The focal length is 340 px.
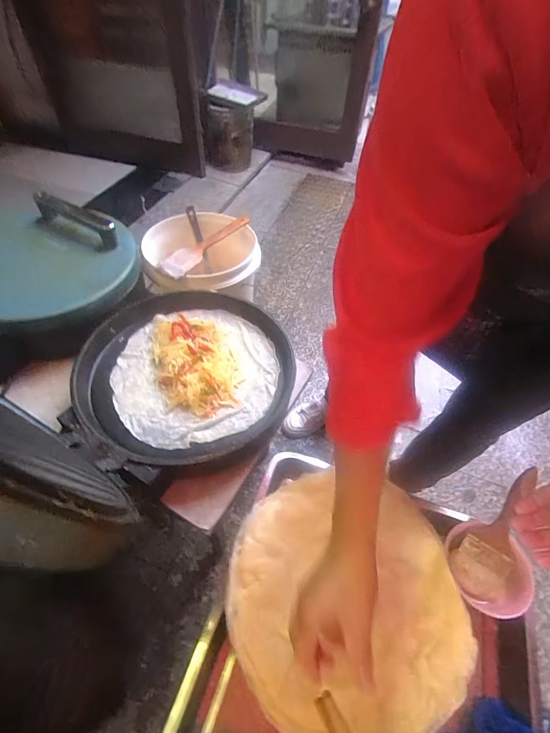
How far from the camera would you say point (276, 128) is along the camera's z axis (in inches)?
87.48

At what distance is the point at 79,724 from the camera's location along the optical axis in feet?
2.127

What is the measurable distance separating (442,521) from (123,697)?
28.77 inches

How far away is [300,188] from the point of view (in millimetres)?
2150

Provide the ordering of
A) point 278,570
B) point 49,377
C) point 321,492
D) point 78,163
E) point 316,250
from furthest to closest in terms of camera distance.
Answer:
point 78,163 > point 316,250 > point 49,377 > point 321,492 > point 278,570

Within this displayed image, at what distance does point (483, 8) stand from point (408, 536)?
53.2 centimetres

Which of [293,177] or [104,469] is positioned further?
[293,177]

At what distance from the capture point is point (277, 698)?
37.4cm

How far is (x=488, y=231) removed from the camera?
0.191 meters

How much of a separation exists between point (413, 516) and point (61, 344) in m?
0.661

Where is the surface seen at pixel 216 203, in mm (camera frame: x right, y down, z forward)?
(-342, -954, 2003)

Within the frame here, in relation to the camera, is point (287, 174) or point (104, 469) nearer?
point (104, 469)

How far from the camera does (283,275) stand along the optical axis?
5.118 ft

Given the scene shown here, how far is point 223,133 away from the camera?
195.1cm

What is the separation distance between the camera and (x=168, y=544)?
829 millimetres

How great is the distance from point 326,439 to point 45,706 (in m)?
0.823

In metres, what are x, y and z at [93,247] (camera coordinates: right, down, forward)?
(-0.363, -0.238, 0.684)

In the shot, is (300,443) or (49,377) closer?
(49,377)

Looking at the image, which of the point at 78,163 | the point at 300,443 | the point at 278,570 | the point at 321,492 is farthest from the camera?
the point at 78,163

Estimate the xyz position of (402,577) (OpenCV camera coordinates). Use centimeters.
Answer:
(17.4, 28.7, 46.7)

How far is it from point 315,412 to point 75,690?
2.595 feet

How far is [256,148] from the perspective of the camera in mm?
2322

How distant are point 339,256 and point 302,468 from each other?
14.70 inches
